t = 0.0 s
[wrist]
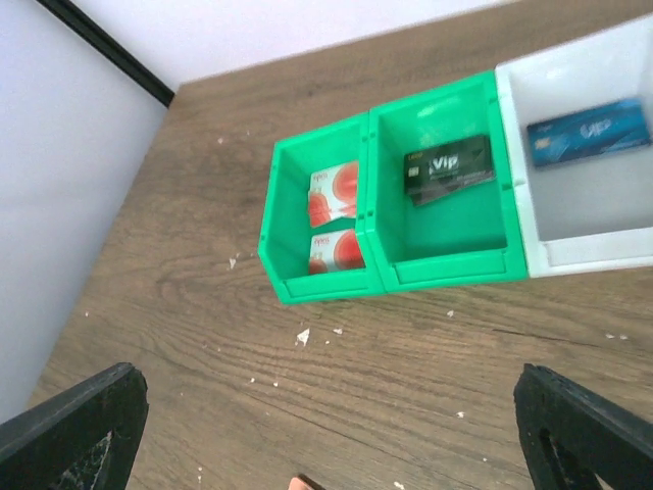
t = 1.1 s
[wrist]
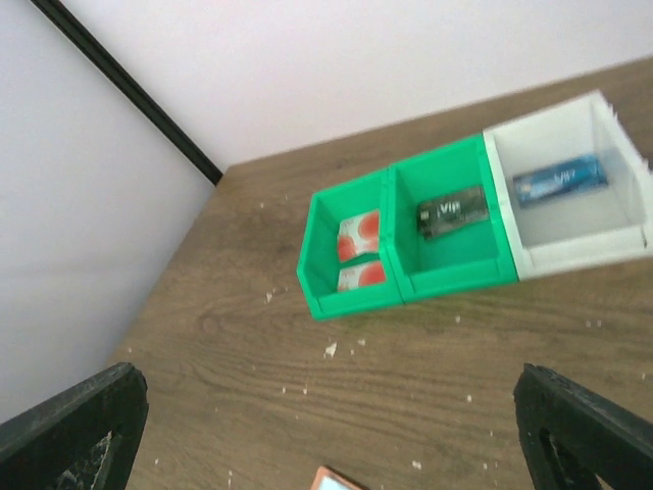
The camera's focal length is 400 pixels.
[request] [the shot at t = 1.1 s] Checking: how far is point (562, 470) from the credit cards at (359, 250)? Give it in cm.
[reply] Around 47.5 cm.
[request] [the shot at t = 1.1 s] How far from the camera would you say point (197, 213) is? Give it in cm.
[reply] Around 100.9 cm.
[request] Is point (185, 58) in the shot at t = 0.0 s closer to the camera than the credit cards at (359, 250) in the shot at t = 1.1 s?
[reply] No.
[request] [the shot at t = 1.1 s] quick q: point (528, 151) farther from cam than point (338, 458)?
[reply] Yes.
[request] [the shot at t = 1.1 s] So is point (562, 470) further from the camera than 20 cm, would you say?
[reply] No.
